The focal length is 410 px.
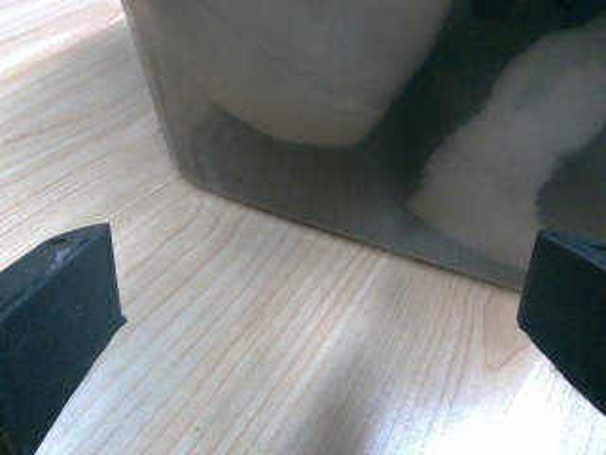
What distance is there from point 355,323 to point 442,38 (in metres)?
0.10

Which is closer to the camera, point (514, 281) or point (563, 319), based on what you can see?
point (563, 319)

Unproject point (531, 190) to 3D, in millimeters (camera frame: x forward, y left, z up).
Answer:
(121, -65, 11)

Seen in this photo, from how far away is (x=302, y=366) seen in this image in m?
0.14

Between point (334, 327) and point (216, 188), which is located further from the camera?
point (216, 188)

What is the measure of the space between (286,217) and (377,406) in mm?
83

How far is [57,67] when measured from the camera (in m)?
0.22

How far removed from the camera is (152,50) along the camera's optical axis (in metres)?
0.14

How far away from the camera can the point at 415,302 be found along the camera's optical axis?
0.536ft

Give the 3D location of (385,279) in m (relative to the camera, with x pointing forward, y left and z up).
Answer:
(0.168, -0.033, -0.021)

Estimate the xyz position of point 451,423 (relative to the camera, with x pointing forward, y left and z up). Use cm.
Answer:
(13.8, -4.9, -6.5)

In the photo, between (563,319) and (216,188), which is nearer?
(563,319)

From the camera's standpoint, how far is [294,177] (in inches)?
6.21

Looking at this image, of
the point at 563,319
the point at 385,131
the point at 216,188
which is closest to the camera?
the point at 563,319

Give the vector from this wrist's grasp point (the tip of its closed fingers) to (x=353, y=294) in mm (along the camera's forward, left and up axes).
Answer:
(48, -16, -19)

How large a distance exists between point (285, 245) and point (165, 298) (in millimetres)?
52

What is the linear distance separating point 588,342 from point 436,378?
0.08 m

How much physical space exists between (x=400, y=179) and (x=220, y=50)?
72 millimetres

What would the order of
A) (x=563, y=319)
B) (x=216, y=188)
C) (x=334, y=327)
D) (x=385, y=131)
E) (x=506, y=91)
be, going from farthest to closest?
(x=216, y=188)
(x=334, y=327)
(x=385, y=131)
(x=506, y=91)
(x=563, y=319)

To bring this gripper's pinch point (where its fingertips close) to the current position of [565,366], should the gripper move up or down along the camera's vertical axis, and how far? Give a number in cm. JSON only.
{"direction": "down", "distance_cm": 2.0}

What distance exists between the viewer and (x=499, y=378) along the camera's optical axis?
5.88 inches

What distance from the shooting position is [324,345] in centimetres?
14.8

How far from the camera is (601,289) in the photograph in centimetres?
7.5

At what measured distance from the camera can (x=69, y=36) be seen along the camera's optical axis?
24.1 centimetres

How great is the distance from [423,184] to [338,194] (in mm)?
32

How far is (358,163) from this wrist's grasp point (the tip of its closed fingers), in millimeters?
44

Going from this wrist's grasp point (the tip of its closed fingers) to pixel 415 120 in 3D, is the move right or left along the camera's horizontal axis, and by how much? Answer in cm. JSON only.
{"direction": "right", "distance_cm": 3.0}
